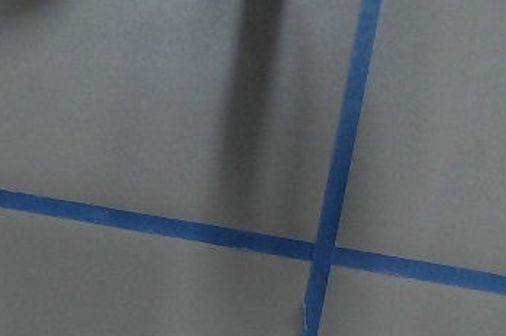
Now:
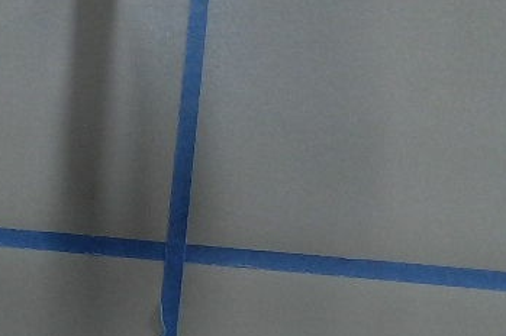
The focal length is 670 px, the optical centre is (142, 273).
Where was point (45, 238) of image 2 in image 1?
[195, 229]
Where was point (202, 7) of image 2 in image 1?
[373, 8]
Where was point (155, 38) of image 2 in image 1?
[322, 36]
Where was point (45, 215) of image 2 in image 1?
[197, 206]
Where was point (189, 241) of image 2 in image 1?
[339, 244]
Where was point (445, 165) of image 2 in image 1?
out of view
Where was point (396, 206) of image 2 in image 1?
out of view
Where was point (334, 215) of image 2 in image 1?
[489, 229]
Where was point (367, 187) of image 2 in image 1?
out of view
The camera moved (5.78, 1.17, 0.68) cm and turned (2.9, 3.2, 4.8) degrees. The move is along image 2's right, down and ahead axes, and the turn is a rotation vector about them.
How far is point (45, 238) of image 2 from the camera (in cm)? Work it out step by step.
Match in image 1: (195, 229)
Lens distortion: small
With the camera's turn undone = (195, 229) rotated by (-2.9, -3.2, -4.8) degrees = (155, 260)
Parallax in x = 155 - 45 = 110 px
Pixels from centre = 155 - 142 = 13 px
Depth = (focal length * move right - pixels from centre * move ahead) / parallax = (670 * 5.78 - 13 * 0.68) / 110 = (3872.6 - 8.84) / 110 = 3863.76 / 110 = 35.1 cm
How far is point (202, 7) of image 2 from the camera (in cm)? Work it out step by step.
Match in image 1: (373, 8)
Lens distortion: small
With the camera's turn undone = (373, 8) rotated by (-2.9, -3.2, -4.8) degrees = (307, 34)
Parallax in x = 307 - 202 = 105 px
Pixels from centre = 307 - 142 = 165 px
Depth = (focal length * move right - pixels from centre * move ahead) / parallax = (670 * 5.78 - 165 * 0.68) / 105 = (3872.6 - 112.2) / 105 = 3760.4 / 105 = 35.8 cm
